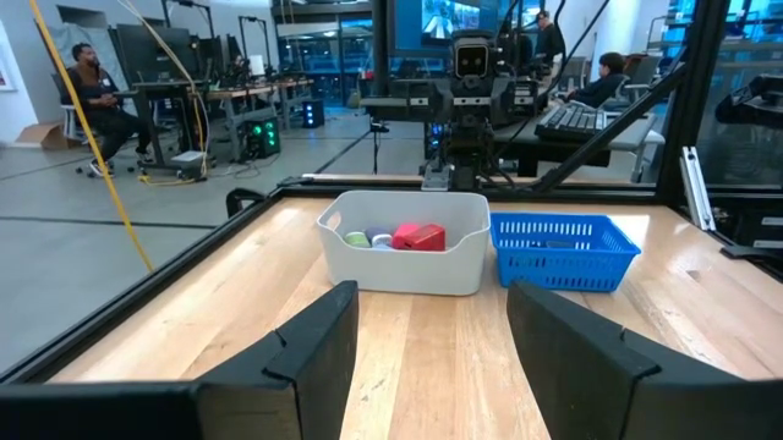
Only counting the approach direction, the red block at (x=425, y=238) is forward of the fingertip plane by 354mm.
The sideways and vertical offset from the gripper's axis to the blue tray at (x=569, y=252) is 174mm right and 116mm down.
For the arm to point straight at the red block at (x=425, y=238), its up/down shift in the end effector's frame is 127mm down.
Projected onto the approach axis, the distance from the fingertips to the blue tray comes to 288mm.
